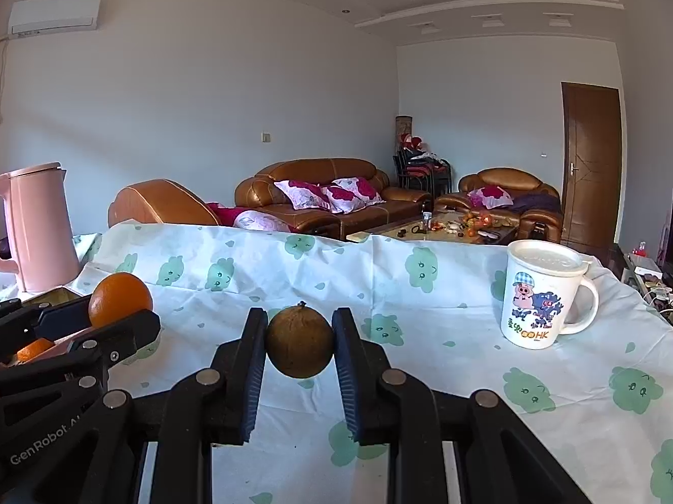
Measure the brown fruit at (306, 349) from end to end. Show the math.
Physical span ≈ 2.7 cm
Edge pixels: (273, 316), (325, 368)
Span in pixels = √((325 − 273)² + (368 − 316)²) = 74 px
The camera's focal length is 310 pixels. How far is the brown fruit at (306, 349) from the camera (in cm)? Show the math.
Distance = focal length × physical span / span in pixels = 310 × 2.7 / 74 = 11.3 cm
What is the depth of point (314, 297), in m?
0.40
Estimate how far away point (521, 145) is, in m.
3.21
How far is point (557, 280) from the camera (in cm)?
21.6
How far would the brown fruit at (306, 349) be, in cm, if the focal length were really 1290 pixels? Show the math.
Distance = focal length × physical span / span in pixels = 1290 × 2.7 / 74 = 47.1 cm
